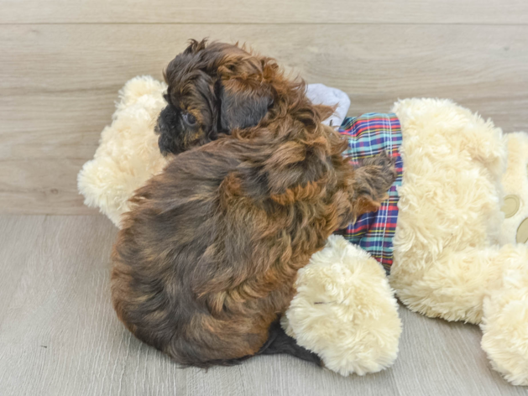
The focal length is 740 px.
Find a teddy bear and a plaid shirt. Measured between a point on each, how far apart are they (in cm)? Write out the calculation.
Teddy bear: pixel (430, 244), depth: about 61.6 cm
Plaid shirt: pixel (360, 148), depth: about 63.2 cm
Difference across the image: about 9.8 cm
Depth difference = 63.2 - 61.6 = 1.6 cm
Distance = sqrt(difference across the image^2 + depth difference^2) = sqrt(9.8^2 + 1.6^2) = 9.9 cm
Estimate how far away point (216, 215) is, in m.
0.530
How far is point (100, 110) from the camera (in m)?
0.757
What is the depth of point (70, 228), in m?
0.804
